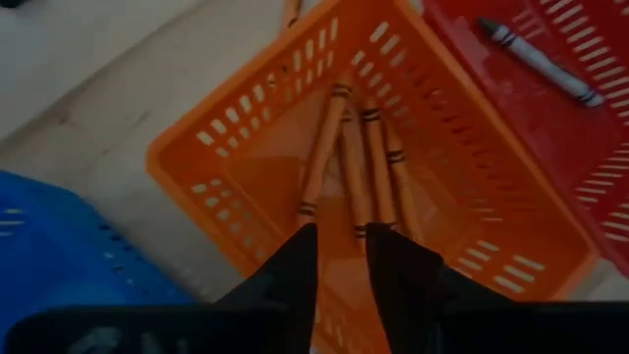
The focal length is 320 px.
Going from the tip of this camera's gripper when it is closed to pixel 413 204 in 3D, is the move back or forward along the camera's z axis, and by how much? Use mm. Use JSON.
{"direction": "forward", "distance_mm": 62}

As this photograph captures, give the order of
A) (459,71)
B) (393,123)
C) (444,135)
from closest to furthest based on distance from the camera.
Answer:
1. (459,71)
2. (444,135)
3. (393,123)

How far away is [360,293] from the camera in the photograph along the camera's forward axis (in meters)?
0.182

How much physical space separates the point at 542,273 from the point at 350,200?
0.306ft

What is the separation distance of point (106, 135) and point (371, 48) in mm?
141

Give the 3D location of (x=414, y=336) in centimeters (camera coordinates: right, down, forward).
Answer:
(2.1, 3.4, 6.9)

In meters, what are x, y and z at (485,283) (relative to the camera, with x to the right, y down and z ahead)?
(0.083, 0.051, 0.156)

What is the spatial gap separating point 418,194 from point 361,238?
41 mm

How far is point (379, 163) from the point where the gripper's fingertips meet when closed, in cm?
6.8

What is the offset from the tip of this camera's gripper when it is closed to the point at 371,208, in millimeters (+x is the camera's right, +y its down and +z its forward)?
(20, -3, 64)

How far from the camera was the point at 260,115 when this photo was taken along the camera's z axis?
152 millimetres

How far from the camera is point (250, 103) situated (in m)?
0.133

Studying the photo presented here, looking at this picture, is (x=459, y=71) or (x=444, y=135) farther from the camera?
(x=444, y=135)

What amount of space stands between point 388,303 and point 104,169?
0.512ft

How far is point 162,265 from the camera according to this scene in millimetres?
169

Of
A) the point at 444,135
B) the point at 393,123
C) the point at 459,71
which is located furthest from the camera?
the point at 393,123

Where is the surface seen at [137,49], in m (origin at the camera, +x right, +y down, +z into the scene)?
(-0.093, -0.068, 0.164)

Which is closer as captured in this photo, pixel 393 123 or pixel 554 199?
pixel 554 199

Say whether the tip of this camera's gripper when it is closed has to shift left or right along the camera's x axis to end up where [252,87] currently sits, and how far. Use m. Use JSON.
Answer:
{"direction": "left", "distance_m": 0.035}

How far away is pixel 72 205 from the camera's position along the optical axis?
137mm

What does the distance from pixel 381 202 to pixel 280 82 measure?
0.079 metres

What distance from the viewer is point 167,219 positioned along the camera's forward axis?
169 millimetres

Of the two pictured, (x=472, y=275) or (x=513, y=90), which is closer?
(x=472, y=275)

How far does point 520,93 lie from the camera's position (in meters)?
0.189

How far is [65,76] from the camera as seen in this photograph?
15.9 centimetres

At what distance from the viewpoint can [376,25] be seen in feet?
0.443

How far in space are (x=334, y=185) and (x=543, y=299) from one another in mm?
108
